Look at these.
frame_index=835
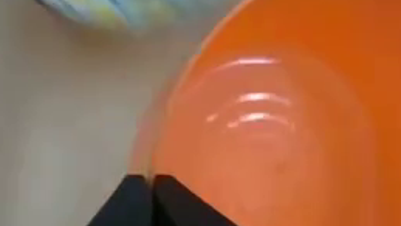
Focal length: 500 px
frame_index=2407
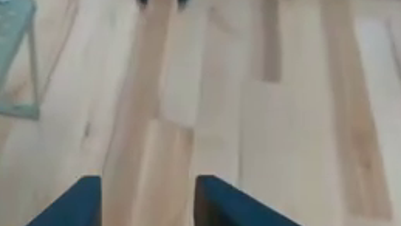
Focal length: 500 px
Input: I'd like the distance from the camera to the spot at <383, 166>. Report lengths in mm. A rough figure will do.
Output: Estimated at 509 mm.
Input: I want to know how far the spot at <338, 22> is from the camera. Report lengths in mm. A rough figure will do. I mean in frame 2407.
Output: Close to 654 mm.
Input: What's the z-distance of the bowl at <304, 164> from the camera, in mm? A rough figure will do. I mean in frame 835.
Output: Depth: 164 mm.
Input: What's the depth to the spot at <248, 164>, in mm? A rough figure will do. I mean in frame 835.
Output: 156 mm.
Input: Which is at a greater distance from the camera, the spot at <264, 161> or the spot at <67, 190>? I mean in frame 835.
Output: the spot at <67, 190>
